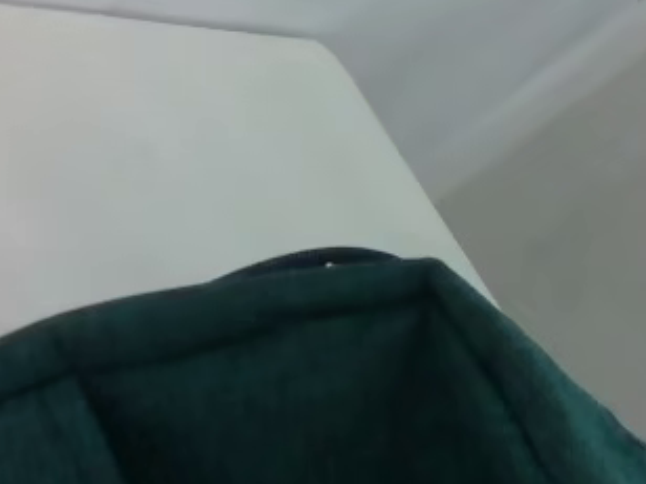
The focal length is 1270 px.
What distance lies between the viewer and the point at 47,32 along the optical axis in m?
0.576

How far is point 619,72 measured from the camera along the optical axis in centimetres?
155.5

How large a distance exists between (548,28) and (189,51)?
0.535 meters

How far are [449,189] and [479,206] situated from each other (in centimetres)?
5.2

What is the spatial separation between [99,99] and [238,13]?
0.151m

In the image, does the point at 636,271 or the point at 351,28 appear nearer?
the point at 351,28

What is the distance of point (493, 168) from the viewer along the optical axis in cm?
164.5

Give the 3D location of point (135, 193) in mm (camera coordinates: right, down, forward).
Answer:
(-82, -21, 559)

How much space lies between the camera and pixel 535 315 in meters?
1.675

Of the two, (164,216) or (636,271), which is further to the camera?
(636,271)

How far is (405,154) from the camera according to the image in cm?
128.7

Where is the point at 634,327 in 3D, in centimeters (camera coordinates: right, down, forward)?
(39.9, 11.0, 162.8)

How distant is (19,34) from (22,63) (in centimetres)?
1.9

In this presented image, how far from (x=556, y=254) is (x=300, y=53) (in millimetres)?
916

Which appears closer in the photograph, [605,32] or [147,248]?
[147,248]

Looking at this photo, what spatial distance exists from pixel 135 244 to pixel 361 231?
0.211m

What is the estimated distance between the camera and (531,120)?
1.527 metres

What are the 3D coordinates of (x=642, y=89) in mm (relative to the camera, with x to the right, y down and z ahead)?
(387, -185, 1552)

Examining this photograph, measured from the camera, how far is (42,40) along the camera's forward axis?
57.1 centimetres

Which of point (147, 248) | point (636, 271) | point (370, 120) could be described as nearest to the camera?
point (147, 248)

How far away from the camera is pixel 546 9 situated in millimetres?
1061

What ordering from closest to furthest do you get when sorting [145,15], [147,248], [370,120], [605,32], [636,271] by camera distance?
[147,248]
[145,15]
[370,120]
[605,32]
[636,271]

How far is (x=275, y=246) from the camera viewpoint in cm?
63.2
